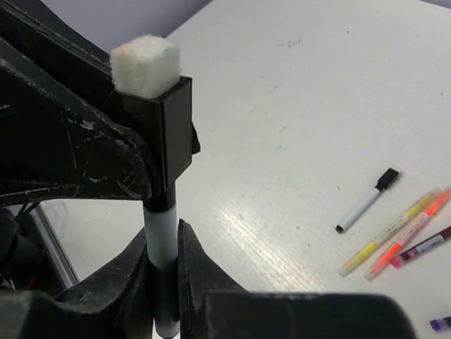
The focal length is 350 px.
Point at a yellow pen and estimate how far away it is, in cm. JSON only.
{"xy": [419, 206], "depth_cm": 40.6}
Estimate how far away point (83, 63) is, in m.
0.084
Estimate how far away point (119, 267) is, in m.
0.096
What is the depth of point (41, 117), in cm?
8.0
